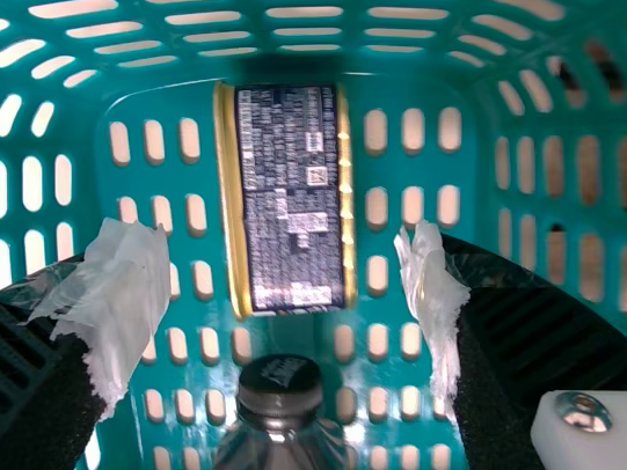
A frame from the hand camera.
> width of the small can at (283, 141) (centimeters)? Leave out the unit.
5.0
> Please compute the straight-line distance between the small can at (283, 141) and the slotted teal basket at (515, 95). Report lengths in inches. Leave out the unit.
3.7
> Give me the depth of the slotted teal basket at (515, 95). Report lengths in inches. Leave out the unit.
7.1
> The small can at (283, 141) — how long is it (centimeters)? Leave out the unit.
8.9
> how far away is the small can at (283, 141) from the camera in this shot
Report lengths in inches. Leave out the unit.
6.7
